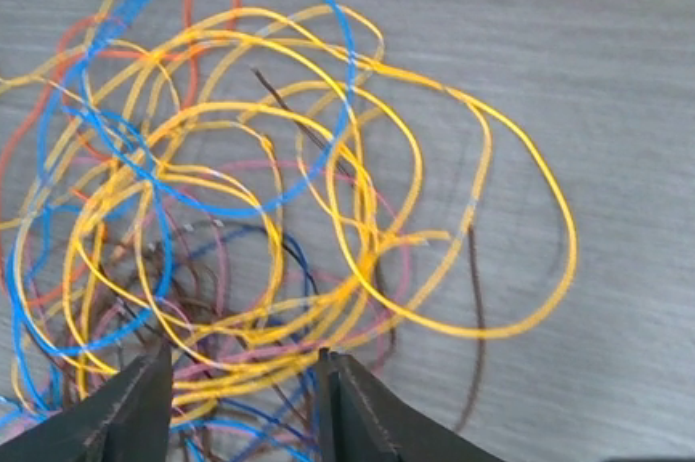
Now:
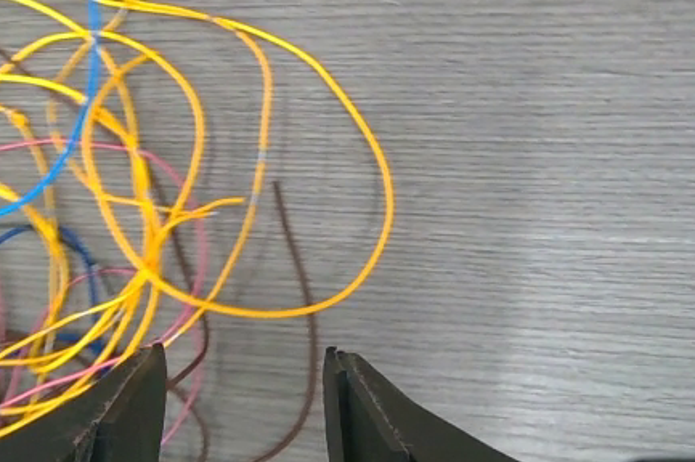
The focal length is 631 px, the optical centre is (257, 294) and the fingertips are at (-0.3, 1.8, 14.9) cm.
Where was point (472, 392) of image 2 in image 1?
[618, 438]
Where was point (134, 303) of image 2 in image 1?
[342, 303]
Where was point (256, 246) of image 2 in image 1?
[445, 277]
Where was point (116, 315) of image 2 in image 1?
[325, 310]
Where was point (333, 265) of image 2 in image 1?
[508, 304]
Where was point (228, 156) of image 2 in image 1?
[435, 200]
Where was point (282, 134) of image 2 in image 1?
[484, 188]
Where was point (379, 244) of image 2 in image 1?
[555, 294]
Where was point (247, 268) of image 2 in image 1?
[433, 295]
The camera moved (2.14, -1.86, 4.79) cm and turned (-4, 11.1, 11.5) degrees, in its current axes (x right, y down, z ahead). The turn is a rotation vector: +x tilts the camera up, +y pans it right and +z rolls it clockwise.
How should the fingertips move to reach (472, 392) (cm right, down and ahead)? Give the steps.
Same point in image 1: (618, 438)
Lens distortion: small
Without the rotation = (618, 438) rotated by (4, -11.1, -11.5) degrees = (483, 326)
Disparity in y = 326 - 392 = -66 px
Pixels from centre = 326 - 294 = 32 px
Depth = (focal length * move down - pixels from centre * move ahead) / disparity = (631 * (-1.86) - 32 * 4.79) / (-66) = (-1173.66 - 153.28) / (-66) = -1326.94 / (-66) = 20.1 cm
Right of the camera = (x - centre x) * depth / focal length = (472 - 257) * 20.1 / 631 = 6.8 cm
Down from the camera = (y - centre y) * depth / focal length = (392 - 294) * 20.1 / 631 = 3.1 cm
Offset = (right, down, depth) - fingertips = (6.8, 3.1, 20.1) - (-0.3, 1.8, 14.9) = (7.1, 1.3, 5.2) cm
Between the fingers? no
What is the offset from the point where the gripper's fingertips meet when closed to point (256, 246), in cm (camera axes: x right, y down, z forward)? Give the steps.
Same point in image 1: (445, 277)
Lens distortion: small
Without the rotation = (445, 277) rotated by (4, -11.1, -11.5) degrees = (308, 210)
Disparity in x = 308 - 256 = 52 px
Pixels from centre = 308 - 257 = 51 px
Depth = (focal length * move right - pixels from centre * move ahead) / disparity = (631 * 2.14 - 51 * 4.79) / 52 = (1350.34 - 244.29) / 52 = 1106.05 / 52 = 21.3 cm
Right of the camera = (x - centre x) * depth / focal length = (256 - 257) * 21.3 / 631 = 0.0 cm
Down from the camera = (y - centre y) * depth / focal length = (246 - 294) * 21.3 / 631 = -1.6 cm
Offset = (right, down, depth) - fingertips = (0.0, -1.6, 21.3) - (-0.3, 1.8, 14.9) = (0.3, -3.4, 6.4) cm
Between the fingers? no
